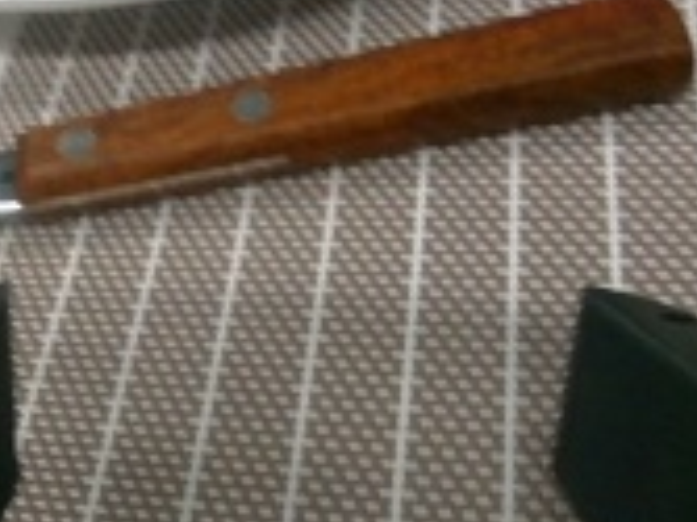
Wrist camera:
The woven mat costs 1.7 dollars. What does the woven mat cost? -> The woven mat costs 1.7 dollars.
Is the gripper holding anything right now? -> No, the gripper doesn't appear to be holding anything; its dark fingers are apart with only the woven mat visible between them.
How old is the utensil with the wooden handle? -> I can't tell its age from a photo.
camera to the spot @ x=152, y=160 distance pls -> around 5 inches
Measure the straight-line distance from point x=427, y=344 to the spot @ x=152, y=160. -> around 2 inches
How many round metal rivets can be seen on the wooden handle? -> Two rivets.
